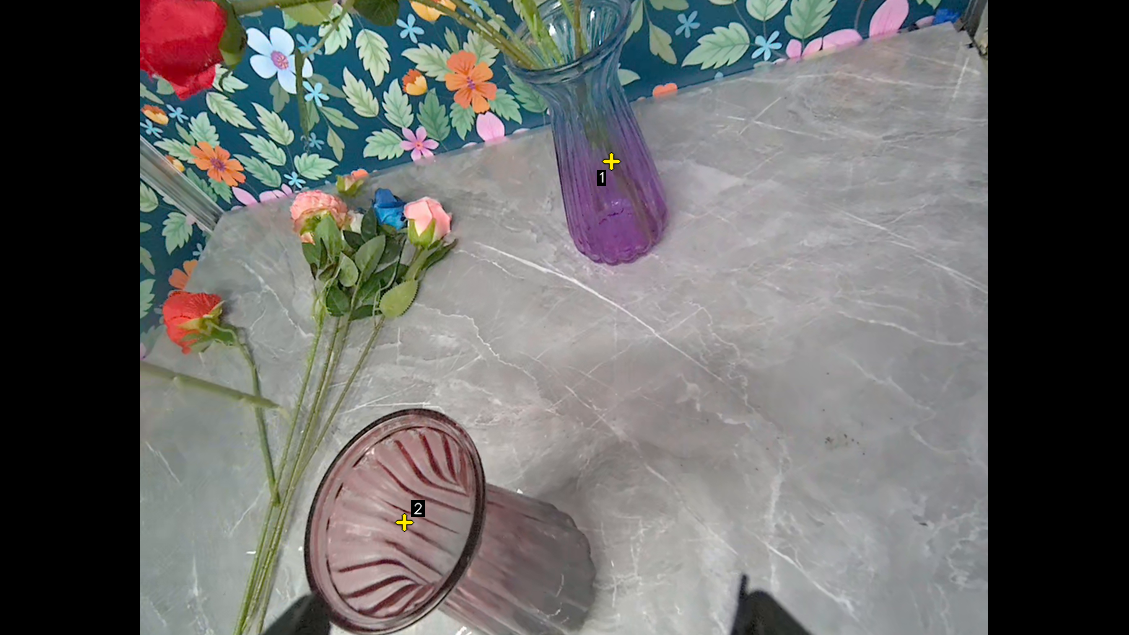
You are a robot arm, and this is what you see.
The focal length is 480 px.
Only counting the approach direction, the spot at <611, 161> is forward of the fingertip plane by 15.3 in.
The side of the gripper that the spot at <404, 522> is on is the left.
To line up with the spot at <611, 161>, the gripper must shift right.
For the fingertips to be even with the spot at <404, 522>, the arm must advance 5.4 in.
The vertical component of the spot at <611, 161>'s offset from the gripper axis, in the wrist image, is 1.0 in up.
